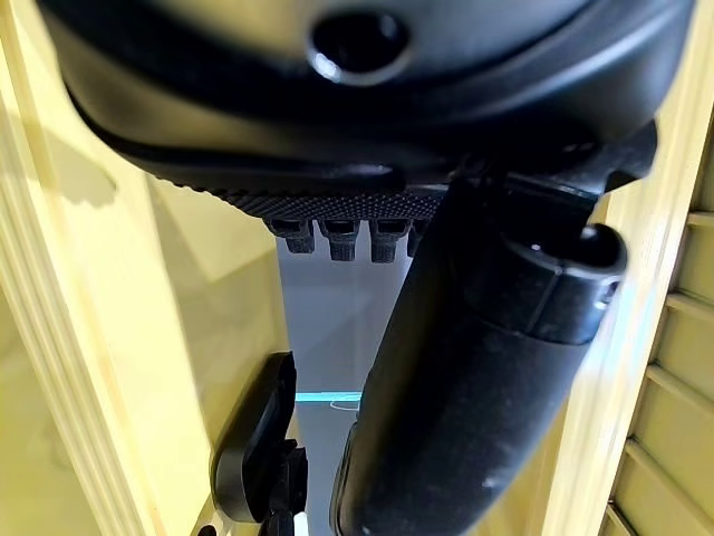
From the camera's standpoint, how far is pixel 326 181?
0.218 feet

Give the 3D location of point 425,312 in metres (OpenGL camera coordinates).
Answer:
(0.012, -0.007, -0.075)

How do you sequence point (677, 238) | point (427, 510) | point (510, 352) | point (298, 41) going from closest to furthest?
point (298, 41) < point (510, 352) < point (427, 510) < point (677, 238)

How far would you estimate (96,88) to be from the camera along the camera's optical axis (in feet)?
0.174

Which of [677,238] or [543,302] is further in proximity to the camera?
[677,238]

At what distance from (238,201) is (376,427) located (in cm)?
7.0

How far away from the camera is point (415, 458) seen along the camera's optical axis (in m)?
0.084

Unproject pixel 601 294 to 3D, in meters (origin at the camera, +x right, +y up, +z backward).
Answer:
(0.042, -0.002, -0.061)

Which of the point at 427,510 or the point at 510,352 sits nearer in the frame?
the point at 510,352

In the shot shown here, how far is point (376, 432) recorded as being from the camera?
0.295 ft

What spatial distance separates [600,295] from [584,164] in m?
0.023

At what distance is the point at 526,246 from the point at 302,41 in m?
0.048

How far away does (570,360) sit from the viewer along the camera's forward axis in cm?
6.8

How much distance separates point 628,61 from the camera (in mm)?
44

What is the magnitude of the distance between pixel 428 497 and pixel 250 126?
94 mm

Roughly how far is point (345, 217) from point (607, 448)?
26.7 centimetres

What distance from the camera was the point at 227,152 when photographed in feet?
0.199

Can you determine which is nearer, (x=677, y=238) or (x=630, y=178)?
(x=630, y=178)

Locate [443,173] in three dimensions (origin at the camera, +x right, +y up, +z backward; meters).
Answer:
(0.013, 0.021, -0.064)

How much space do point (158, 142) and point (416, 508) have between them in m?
0.103

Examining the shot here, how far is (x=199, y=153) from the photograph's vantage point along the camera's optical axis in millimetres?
62

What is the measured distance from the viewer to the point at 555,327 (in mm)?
64

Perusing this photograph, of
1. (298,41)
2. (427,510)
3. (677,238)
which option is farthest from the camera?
(677,238)
